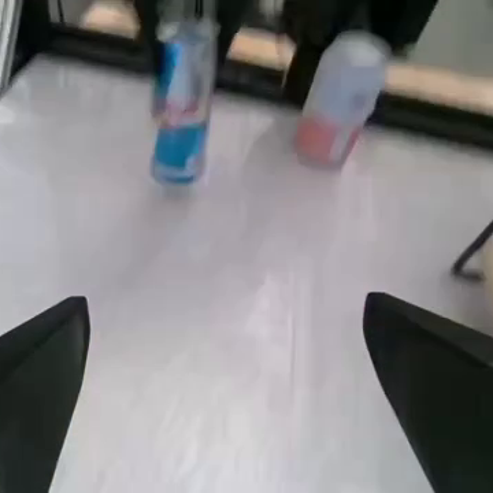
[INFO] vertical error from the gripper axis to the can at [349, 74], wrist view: up 60 mm
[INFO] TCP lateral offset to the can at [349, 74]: right 142 mm
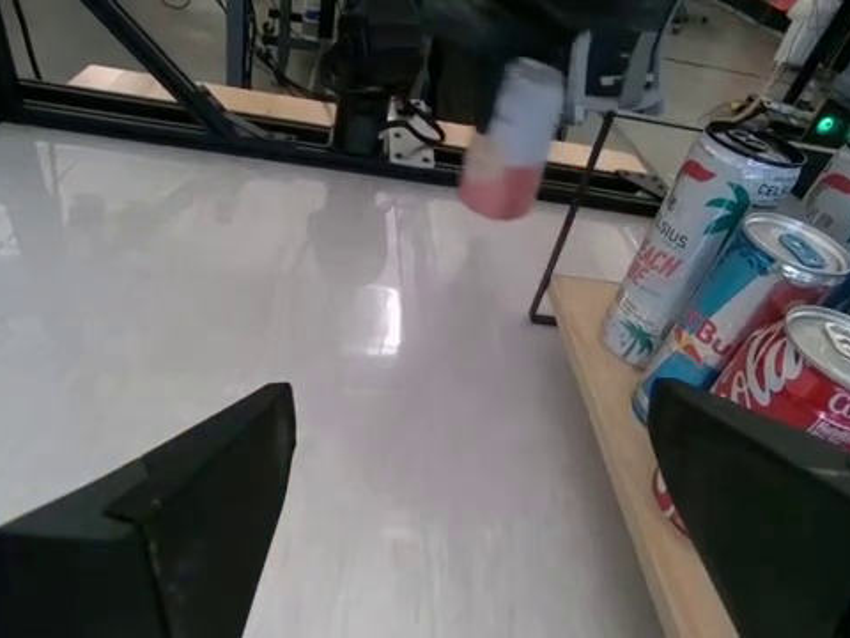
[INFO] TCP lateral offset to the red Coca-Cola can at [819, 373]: right 145 mm
